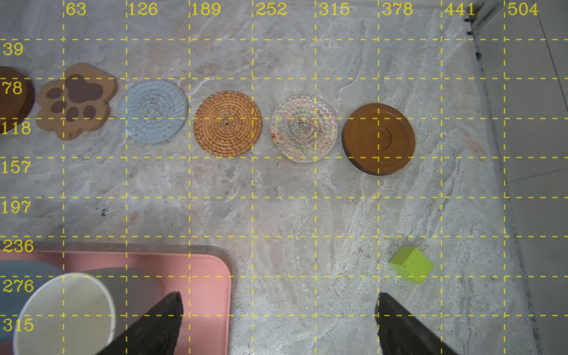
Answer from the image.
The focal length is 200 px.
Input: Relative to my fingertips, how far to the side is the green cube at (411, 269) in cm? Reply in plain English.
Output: About 16.9 centimetres right, I think.
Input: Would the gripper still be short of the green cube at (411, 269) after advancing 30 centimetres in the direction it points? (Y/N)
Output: N
